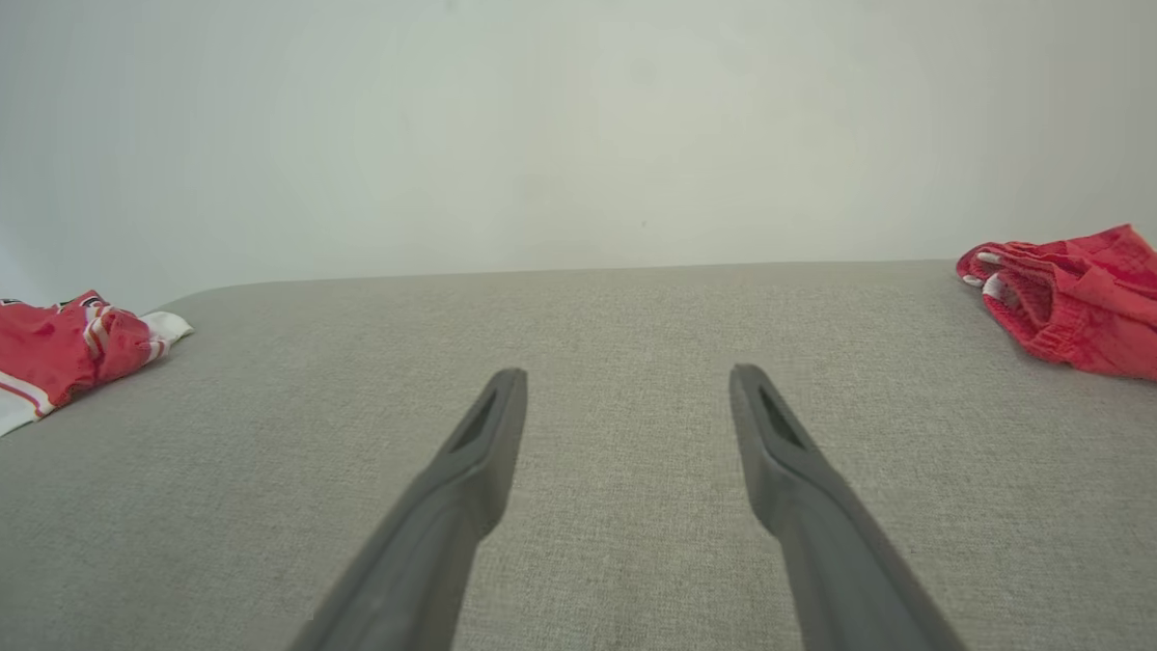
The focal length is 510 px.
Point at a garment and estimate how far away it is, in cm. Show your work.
Pixel: (1099, 304)
Opposite edges: (1125, 375), (1151, 247)
Size in the image = √((1151 - 1125)² + (375 - 247)²) = 131 px
Actual size ≈ 6.9 cm
Depth = focal length · actual size / size in the image = 510 · 6.9 / 131 = 26.9 cm
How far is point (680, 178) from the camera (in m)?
0.57
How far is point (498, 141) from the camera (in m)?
0.59
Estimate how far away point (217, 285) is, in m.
0.77
